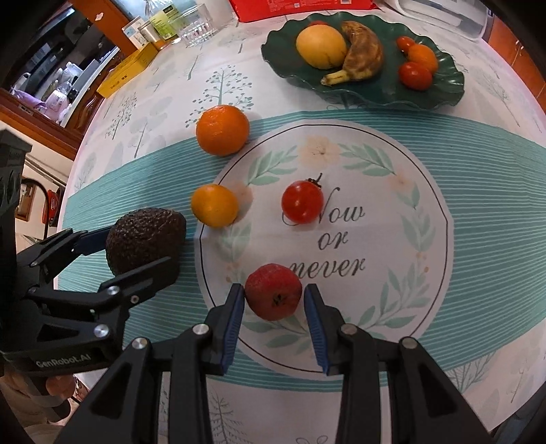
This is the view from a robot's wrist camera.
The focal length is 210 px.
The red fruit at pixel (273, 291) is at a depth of 10.9 centimeters.
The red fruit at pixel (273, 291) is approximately 3.3 centimeters in width.
